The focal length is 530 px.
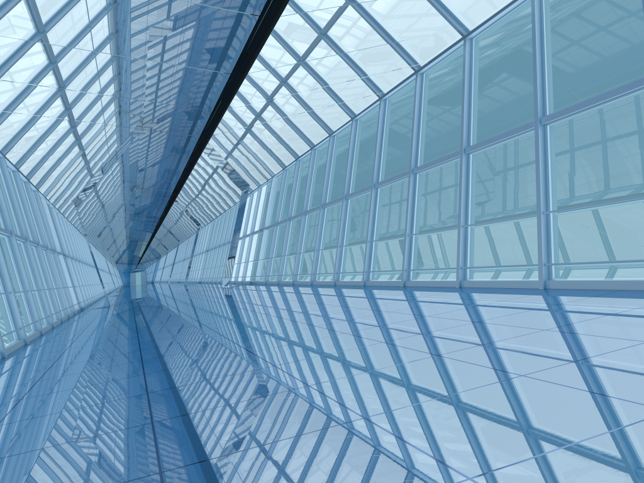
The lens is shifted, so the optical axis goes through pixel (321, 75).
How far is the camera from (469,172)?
9.44m

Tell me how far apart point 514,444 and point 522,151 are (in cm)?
4716

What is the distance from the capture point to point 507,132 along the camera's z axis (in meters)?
8.55

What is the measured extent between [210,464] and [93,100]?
8.08 meters

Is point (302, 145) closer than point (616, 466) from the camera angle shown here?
No

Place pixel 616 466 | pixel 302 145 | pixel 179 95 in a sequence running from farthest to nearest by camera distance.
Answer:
pixel 302 145
pixel 179 95
pixel 616 466

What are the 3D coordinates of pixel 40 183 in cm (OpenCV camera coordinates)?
(-969, 373, 1833)

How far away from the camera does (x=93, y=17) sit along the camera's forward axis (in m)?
6.50

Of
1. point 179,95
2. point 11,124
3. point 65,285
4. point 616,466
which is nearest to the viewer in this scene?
point 616,466

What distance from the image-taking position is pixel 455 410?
2.65 m

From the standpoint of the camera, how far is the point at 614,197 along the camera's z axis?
1880 inches

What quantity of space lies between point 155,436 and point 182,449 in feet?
1.23

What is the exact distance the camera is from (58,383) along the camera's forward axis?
509 cm

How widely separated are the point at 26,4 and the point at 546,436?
6.45 meters

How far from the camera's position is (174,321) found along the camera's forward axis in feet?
33.4

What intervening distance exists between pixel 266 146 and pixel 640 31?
170 ft

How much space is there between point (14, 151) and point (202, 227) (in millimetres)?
29607

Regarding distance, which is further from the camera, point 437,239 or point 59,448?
point 437,239

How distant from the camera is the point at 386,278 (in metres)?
32.3

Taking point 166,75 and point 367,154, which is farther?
point 367,154

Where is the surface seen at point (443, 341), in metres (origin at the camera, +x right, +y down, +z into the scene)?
(1.01, 2.21, 4.43)

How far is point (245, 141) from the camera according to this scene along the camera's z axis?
44.7ft

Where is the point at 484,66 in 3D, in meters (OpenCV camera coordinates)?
(14.92, -0.85, 48.86)
